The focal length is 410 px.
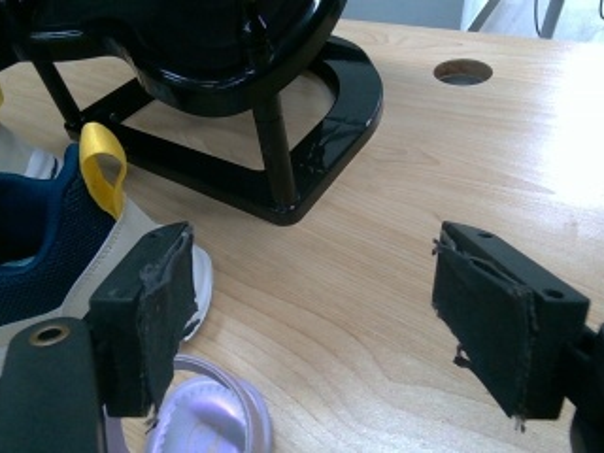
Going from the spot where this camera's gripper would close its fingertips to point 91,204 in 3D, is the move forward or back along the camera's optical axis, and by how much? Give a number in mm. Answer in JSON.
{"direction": "forward", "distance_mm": 54}

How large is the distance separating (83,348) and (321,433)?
147 millimetres

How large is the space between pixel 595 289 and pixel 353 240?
126mm

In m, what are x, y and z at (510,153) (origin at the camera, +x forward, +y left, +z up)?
(0.294, -0.145, 0.051)

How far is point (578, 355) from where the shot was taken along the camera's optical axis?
2.70 inches

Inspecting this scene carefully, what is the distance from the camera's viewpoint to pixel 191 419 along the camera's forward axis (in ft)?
0.571

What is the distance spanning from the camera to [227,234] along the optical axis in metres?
0.270

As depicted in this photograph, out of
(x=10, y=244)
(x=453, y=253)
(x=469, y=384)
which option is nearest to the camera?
(x=453, y=253)

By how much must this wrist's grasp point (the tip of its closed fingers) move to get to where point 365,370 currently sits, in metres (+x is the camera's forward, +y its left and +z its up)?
(0.086, -0.028, -0.063)

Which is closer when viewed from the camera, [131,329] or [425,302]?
[131,329]

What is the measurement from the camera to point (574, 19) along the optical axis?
1644mm

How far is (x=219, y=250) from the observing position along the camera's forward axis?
0.262 meters

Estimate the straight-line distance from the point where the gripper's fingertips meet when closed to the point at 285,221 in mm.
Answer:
156

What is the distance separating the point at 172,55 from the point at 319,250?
0.456ft

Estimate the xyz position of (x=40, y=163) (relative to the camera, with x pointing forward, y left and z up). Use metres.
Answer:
(0.282, 0.187, 0.045)

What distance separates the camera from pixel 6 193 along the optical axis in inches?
7.76

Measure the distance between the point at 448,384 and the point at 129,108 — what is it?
14.36 inches

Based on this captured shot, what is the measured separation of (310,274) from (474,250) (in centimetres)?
15.8

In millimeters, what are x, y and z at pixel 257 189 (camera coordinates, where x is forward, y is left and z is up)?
(281, 31, 25)

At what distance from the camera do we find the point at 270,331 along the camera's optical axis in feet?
0.715

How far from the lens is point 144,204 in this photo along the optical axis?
301 mm

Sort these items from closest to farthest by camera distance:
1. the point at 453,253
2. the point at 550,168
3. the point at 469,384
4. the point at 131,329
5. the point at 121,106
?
the point at 131,329, the point at 453,253, the point at 469,384, the point at 550,168, the point at 121,106

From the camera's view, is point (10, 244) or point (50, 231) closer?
point (50, 231)

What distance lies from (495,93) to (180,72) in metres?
0.263

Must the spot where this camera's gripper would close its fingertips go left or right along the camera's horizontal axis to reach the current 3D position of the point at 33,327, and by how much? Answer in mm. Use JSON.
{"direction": "left", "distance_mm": 47}

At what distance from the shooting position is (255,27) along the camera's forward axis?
188 millimetres

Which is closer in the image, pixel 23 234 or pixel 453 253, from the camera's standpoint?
pixel 453 253
